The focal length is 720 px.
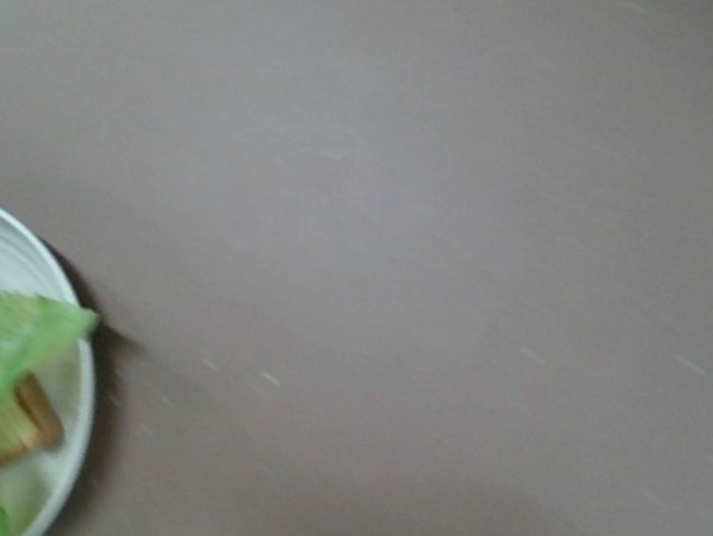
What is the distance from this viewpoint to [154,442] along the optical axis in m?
0.34

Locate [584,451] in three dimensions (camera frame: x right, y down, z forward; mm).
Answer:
(102, 82, 317)

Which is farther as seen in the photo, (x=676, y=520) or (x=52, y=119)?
(x=52, y=119)

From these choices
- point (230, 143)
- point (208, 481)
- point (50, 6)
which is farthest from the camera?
point (50, 6)

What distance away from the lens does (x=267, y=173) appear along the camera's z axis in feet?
1.16

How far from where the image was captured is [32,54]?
0.38 meters

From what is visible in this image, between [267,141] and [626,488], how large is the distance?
9.15 inches

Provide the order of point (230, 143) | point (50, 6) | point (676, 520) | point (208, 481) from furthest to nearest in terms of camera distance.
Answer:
point (50, 6)
point (230, 143)
point (208, 481)
point (676, 520)

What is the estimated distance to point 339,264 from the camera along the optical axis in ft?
1.13

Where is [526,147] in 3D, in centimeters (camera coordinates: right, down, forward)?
(7.9, -5.6, 34.0)

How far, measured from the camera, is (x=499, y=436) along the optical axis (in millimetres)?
323

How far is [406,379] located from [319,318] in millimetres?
50

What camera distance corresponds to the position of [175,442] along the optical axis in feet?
1.12

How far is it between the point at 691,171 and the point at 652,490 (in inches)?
5.67

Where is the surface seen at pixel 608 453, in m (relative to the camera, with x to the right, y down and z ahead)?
(0.112, 0.083, 0.316)

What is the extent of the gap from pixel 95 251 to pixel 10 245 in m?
0.04

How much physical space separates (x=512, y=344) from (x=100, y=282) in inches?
8.02

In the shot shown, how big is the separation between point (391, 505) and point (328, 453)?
37mm

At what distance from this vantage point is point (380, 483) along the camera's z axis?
326 millimetres

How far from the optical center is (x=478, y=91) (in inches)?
13.66

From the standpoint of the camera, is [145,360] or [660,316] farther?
[145,360]

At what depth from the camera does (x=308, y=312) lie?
1.123ft
